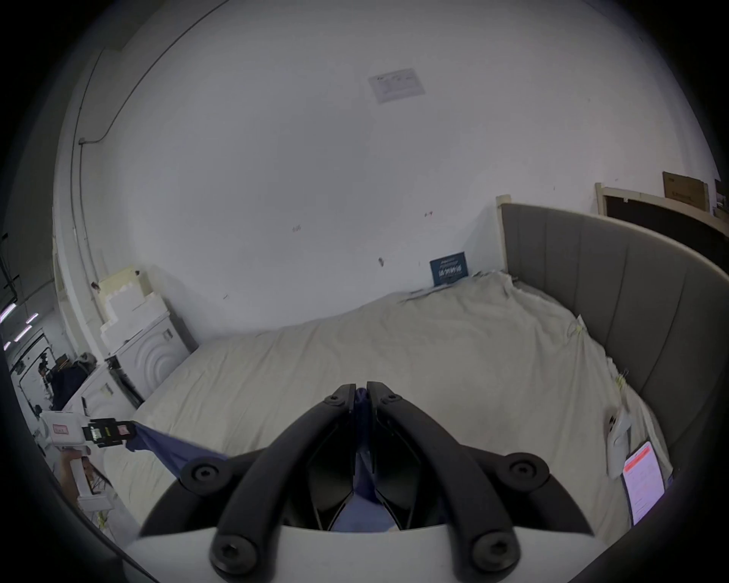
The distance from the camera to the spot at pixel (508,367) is 41.9 centimetres.
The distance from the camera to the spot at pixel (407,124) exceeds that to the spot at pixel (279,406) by 19.0 centimetres.
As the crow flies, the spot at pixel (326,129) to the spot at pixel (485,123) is 74.1 centimetres.
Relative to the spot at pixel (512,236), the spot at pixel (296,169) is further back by 15.5 centimetres.
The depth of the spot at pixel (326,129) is 79.3 centimetres.
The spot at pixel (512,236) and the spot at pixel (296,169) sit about 99.4 centimetres from each other.
